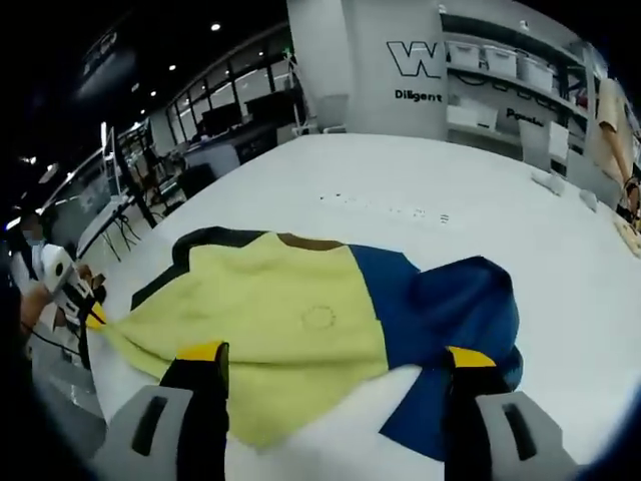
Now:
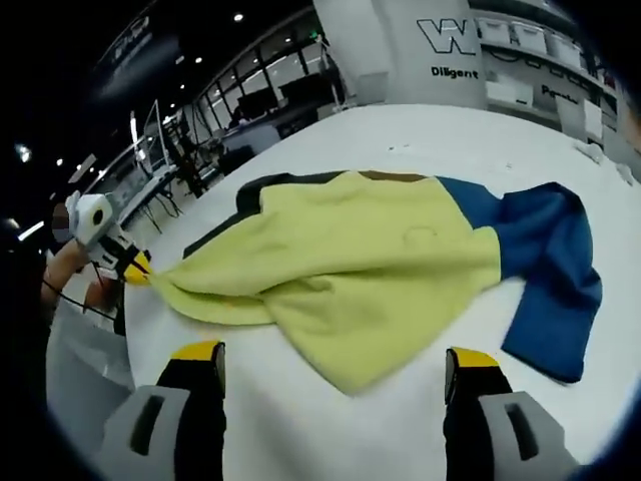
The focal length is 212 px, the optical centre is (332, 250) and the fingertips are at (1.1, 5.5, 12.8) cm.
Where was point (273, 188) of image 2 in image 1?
[200, 250]
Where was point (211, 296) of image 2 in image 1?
[154, 354]
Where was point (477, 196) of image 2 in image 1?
[390, 269]
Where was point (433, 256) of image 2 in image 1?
[314, 354]
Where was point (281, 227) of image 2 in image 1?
[203, 296]
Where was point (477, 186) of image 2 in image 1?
[394, 255]
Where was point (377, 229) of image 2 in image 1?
[282, 308]
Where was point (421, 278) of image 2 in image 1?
[306, 368]
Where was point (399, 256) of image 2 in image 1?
[286, 350]
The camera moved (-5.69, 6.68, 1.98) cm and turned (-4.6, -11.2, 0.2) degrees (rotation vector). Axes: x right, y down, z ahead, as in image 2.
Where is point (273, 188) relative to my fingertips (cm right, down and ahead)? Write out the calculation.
Match in image 1: (200, 250)
Lens distortion: too large to triangulate
Estimated depth: about 28.7 cm
Right of the camera: about -8.5 cm
Down from the camera: about -8.9 cm
Offset = (right, down, depth) - fingertips = (-8.5, -8.9, 28.7) - (1.1, 5.5, 12.8) = (-9.6, -14.4, 15.9) cm
If I closed now, would that point be between the fingertips? no
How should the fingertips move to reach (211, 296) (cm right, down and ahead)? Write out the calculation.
Match in image 1: (154, 354)
Lens distortion: too large to triangulate
Estimated depth: about 20.9 cm
Right of the camera: about -13.8 cm
Down from the camera: about 5.1 cm
Offset = (right, down, depth) - fingertips = (-13.8, 5.1, 20.9) - (1.1, 5.5, 12.8) = (-14.9, -0.4, 8.1) cm
If I closed now, would that point be between the fingertips? no
